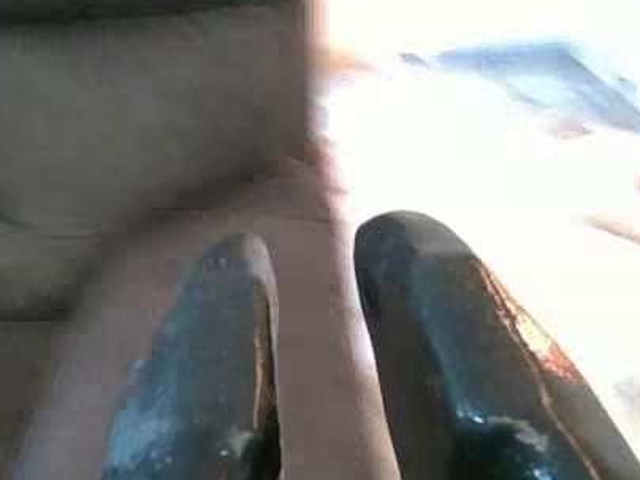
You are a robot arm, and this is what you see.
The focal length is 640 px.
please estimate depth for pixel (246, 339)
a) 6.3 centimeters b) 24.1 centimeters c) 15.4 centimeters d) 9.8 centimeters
a
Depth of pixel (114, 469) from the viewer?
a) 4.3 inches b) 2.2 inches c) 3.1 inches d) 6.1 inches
b
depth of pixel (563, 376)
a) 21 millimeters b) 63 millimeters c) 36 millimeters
b
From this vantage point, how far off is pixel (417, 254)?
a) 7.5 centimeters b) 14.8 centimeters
a
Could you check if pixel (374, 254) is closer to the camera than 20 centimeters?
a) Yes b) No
a
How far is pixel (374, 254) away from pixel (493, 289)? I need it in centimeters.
2.1 centimeters.
